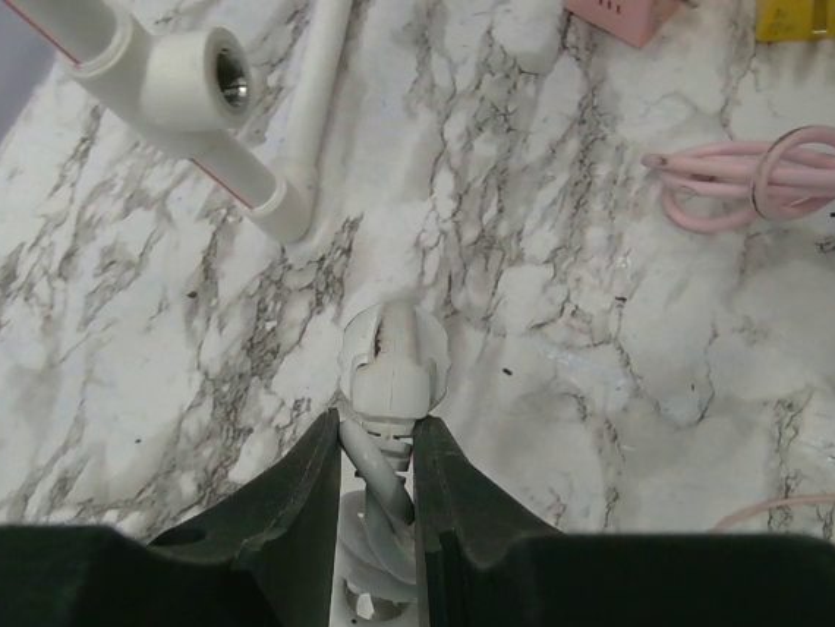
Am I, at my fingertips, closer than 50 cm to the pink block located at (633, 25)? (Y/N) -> Y.
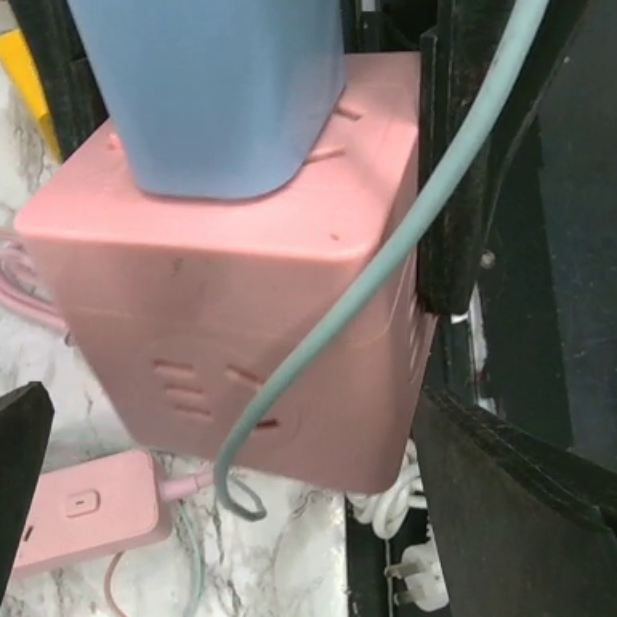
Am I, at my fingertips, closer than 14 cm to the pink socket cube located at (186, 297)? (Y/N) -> Y.
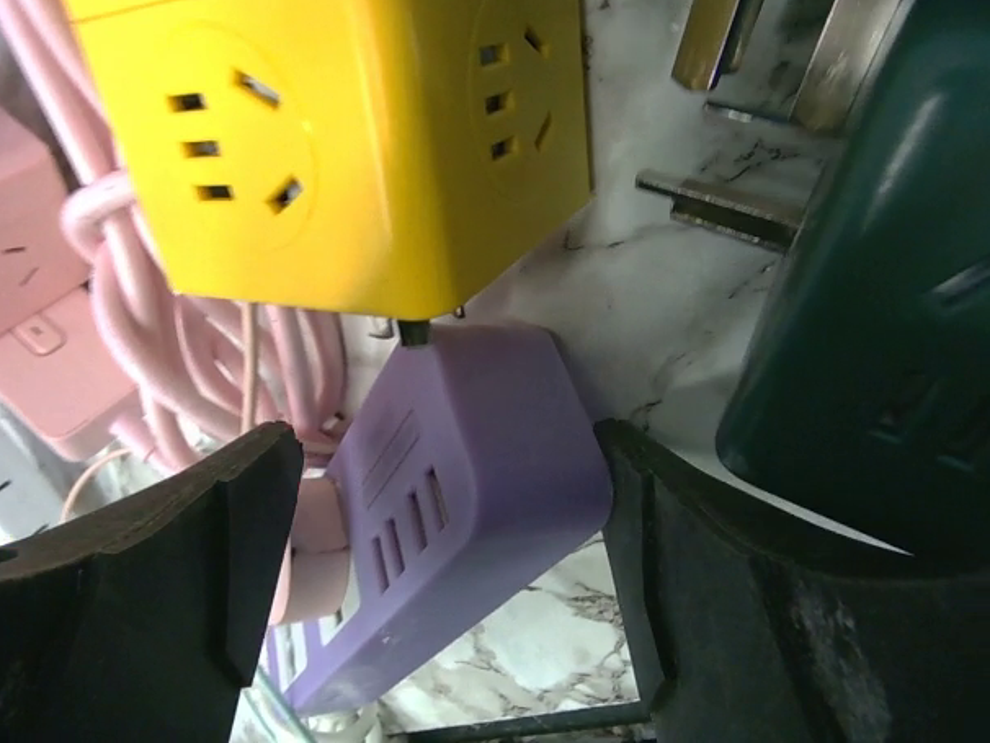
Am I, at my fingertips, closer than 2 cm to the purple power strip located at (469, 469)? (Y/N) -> N.
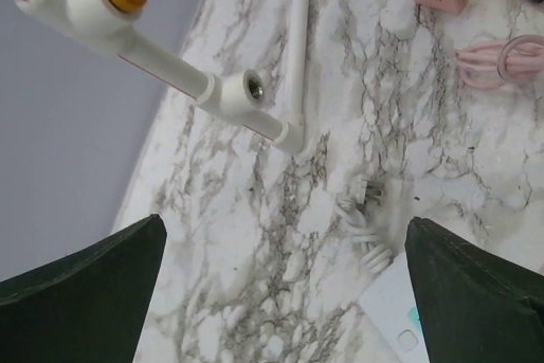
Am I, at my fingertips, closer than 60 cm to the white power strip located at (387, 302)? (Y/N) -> Y.
